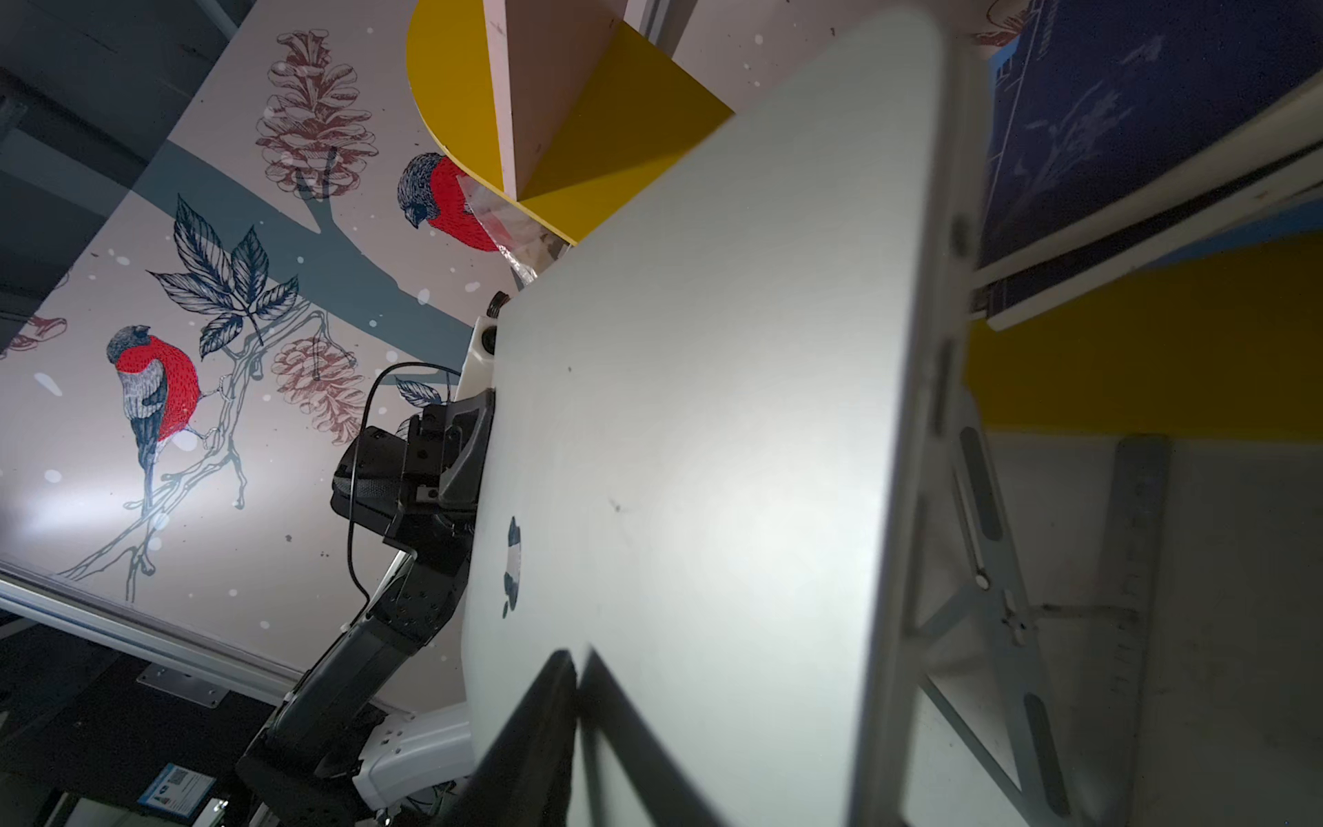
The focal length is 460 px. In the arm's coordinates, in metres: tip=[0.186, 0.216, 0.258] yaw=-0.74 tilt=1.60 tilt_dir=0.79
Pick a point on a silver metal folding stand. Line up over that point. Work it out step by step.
Silver metal folding stand: pixel (1082, 788)
Going straight down, the gripper lands at: (666, 673)
Offset right in the image ≈ -0.014 m, ignoring height (the point only appears right of the landing spot because of the viewpoint)
Offset up in the image ≈ 0.069 m, ignoring height (the point only appears below the landing spot because of the viewpoint)
Image right, in the arm's axes = (cos(yaw), sin(yaw)) = (cos(-0.74), sin(-0.74)) = (0.738, -0.674)
Image up, in the arm's axes = (-sin(yaw), cos(yaw)) = (0.674, 0.738)
Move = offset right × image right + offset up × image up = -0.014 × (0.738, -0.674) + 0.069 × (0.674, 0.738) = (0.036, 0.060) m
Goal = tip + move = (0.186, 0.216) + (0.036, 0.060) = (0.222, 0.276) m
Distance to move = √(0.036² + 0.060²) = 0.070 m
Lined up before moving (within 0.02 m)? 0.070 ≥ 0.02, so no
